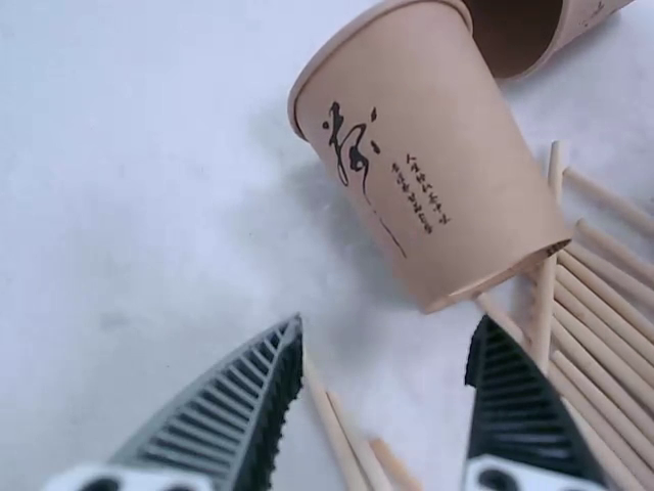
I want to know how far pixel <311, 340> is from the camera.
16.0 cm
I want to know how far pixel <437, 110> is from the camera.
12.5 cm
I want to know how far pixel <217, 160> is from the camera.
19.4 cm
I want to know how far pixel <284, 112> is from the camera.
20.0 cm
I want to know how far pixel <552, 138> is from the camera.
18.3 cm
